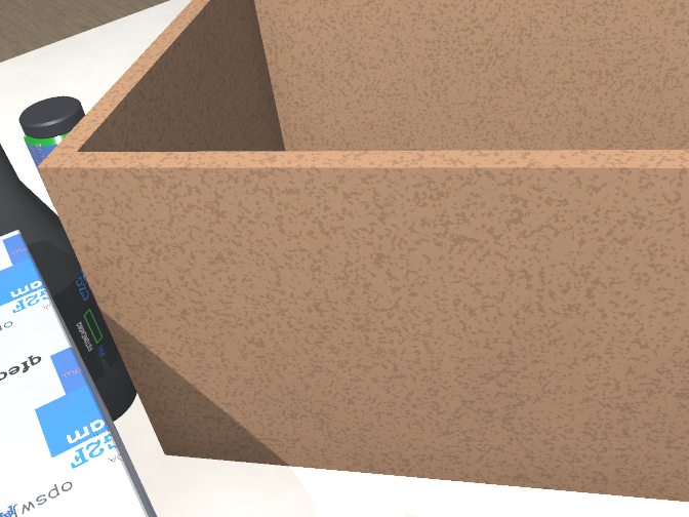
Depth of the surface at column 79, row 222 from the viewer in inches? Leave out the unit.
15.3
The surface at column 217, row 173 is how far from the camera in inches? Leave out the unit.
13.8
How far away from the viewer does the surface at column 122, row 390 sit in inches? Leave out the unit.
21.0
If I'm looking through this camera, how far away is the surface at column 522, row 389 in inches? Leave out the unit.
15.7
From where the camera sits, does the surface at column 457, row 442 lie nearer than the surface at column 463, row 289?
no
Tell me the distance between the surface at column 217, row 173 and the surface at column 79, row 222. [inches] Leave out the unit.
3.4
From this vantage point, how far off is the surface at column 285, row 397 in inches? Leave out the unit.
17.5
